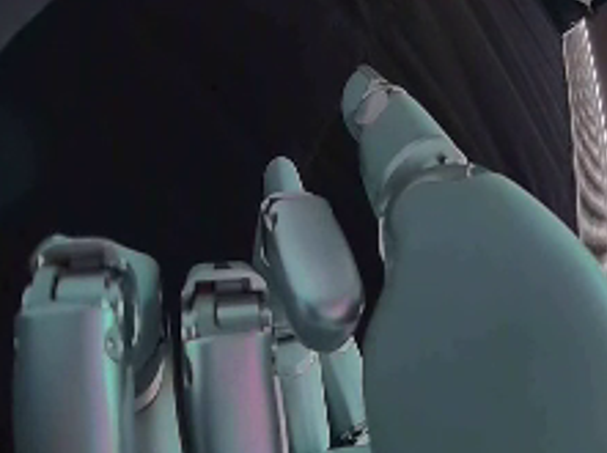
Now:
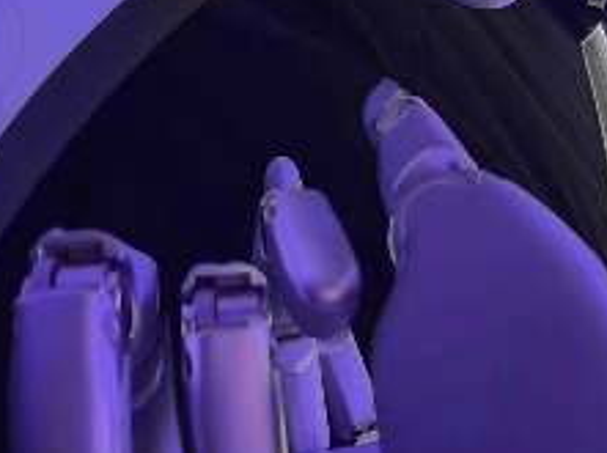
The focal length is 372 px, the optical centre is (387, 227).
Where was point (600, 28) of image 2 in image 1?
[583, 25]
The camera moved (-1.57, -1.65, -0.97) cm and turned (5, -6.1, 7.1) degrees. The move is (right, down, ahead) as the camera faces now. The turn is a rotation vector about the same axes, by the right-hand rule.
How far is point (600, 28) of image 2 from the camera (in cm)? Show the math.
Match in image 1: (583, 25)
Lens distortion: too large to triangulate
Depth by eye ≈ 277.3 cm
